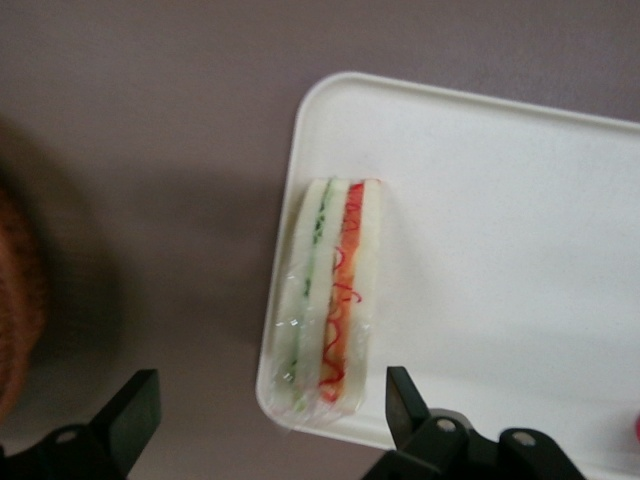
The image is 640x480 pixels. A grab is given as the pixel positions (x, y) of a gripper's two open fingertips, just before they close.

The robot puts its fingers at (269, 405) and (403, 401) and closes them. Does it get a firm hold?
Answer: No

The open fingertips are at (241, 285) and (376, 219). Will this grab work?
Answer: No

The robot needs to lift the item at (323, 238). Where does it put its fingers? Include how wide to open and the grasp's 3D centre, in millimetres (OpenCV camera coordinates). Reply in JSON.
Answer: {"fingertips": [[258, 311], [398, 286]], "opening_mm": 82, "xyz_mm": [2, 31, 222]}

